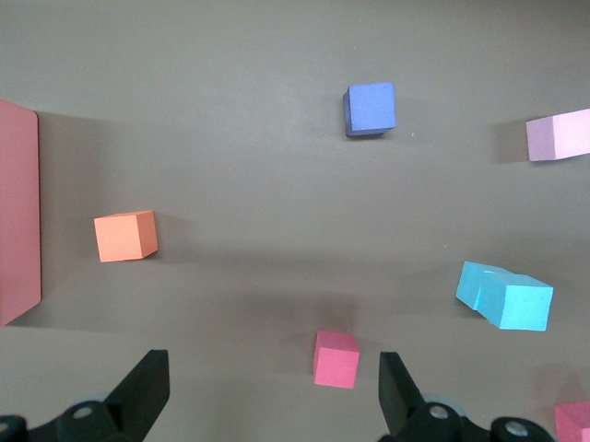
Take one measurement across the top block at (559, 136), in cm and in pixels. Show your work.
Actual size ≈ 5.8 cm
Edges: (555, 115), (564, 157)
Size in the image = sqrt((564 - 555)^2 + (157 - 115)^2) = 43 px
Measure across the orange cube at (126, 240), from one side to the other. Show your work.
Actual size ≈ 6.3 cm
Edges: (123, 214), (129, 258)
Size in the image = sqrt((129 - 123)^2 + (258 - 214)^2) = 44 px
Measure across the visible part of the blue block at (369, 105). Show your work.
Actual size ≈ 6.4 cm
Edges: (368, 84), (371, 134)
Size in the image = sqrt((371 - 368)^2 + (134 - 84)^2) = 50 px
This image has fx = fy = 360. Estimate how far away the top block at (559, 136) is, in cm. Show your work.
Distance = focal length * actual size / size in the image = 360 * 5.8 / 43 = 48.6 cm
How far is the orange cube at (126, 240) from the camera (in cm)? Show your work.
Distance = focal length * actual size / size in the image = 360 * 6.3 / 44 = 51.5 cm
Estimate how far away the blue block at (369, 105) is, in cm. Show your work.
Distance = focal length * actual size / size in the image = 360 * 6.4 / 50 = 46.1 cm
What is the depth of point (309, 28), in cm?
51.5
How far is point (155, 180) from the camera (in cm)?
54.7
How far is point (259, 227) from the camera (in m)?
0.556
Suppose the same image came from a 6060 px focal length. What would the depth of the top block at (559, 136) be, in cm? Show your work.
Distance = focal length * actual size / size in the image = 6060 * 5.8 / 43 = 817.4 cm
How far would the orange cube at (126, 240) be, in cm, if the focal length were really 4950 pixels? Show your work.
Distance = focal length * actual size / size in the image = 4950 * 6.3 / 44 = 708.8 cm
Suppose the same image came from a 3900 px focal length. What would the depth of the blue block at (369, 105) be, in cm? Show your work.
Distance = focal length * actual size / size in the image = 3900 * 6.4 / 50 = 499.2 cm
